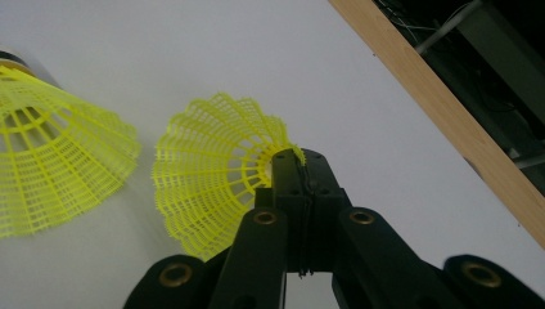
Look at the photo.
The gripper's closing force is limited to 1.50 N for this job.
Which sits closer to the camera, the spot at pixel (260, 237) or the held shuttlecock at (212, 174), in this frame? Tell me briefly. That would be the spot at pixel (260, 237).
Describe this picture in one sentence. A black gripper reaches over a pale tabletop with a wooden edge, its jaws at one of two yellow shuttlecocks.
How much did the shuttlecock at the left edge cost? The photo doesn't show its price, so I can't tell.
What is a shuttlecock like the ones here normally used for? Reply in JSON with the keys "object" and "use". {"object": "shuttlecock", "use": "being hit back and forth over a net with rackets in badminton"}
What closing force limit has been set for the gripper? The closing force limit is 1.50 N.
